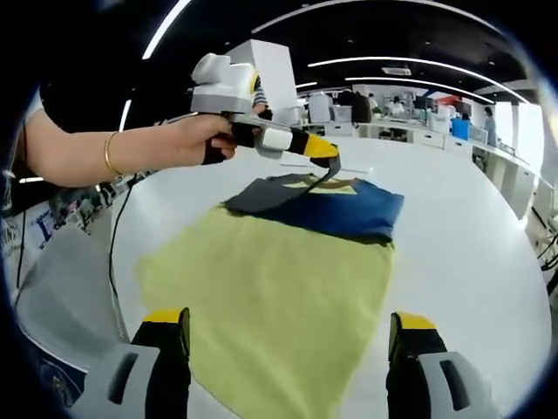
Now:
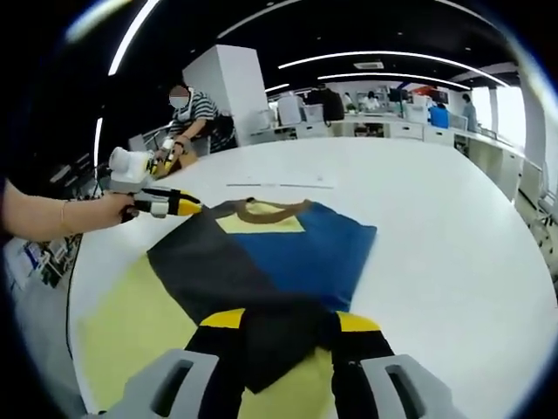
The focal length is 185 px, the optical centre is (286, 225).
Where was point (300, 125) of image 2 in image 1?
[328, 124]
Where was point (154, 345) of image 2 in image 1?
[256, 256]
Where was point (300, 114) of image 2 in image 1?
[329, 114]
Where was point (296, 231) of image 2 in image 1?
[352, 194]
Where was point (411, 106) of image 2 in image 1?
[435, 116]
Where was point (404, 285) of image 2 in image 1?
[422, 226]
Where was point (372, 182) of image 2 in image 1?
[399, 174]
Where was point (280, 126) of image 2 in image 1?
[309, 123]
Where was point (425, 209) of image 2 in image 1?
[435, 192]
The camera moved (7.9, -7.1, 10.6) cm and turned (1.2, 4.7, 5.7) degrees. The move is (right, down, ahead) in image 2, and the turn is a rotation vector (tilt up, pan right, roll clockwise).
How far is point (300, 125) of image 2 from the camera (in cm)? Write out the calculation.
In image 1: (328, 124)
Lens distortion: too large to triangulate
Estimated depth ≈ 213.5 cm
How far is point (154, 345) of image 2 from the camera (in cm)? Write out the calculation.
In image 1: (256, 256)
Lens distortion: too large to triangulate
Estimated depth ≈ 12.0 cm
